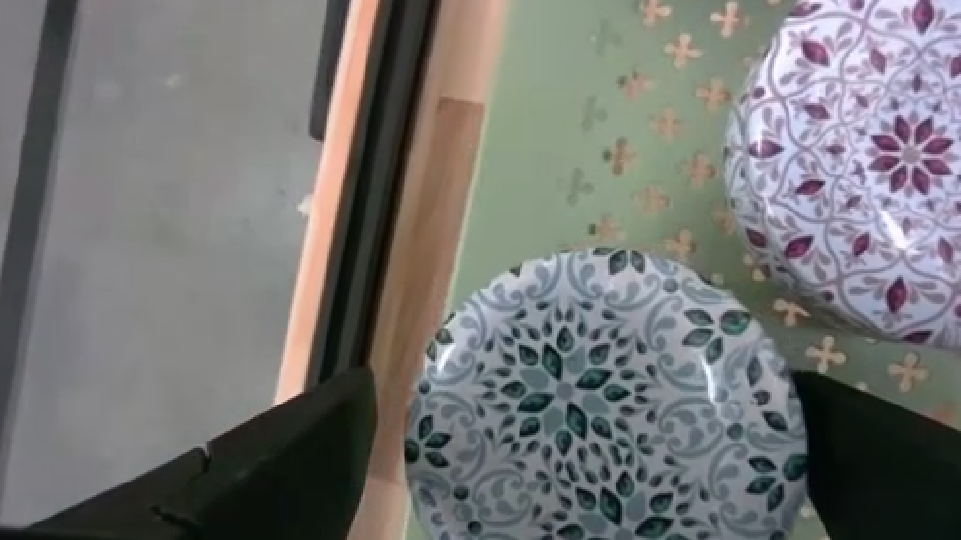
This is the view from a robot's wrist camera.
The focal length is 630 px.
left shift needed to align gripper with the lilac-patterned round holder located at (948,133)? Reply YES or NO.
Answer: NO
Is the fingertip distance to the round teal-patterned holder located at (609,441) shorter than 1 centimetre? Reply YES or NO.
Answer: NO
